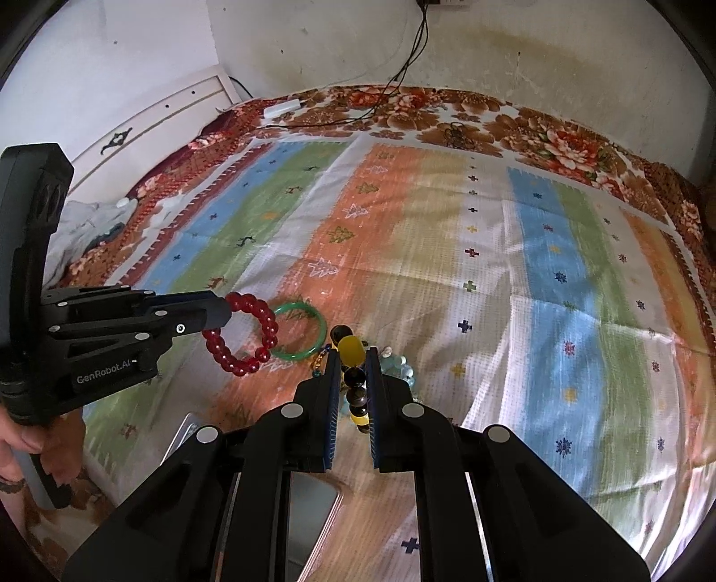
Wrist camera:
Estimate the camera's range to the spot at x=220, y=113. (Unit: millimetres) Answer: around 885mm
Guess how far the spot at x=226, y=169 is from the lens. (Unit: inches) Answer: around 24.0in
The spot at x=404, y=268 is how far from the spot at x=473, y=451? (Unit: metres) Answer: around 0.294m
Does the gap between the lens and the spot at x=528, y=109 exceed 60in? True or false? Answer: false
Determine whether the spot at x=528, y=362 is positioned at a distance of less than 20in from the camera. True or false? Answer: true
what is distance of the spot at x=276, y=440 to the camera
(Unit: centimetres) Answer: around 6.4cm
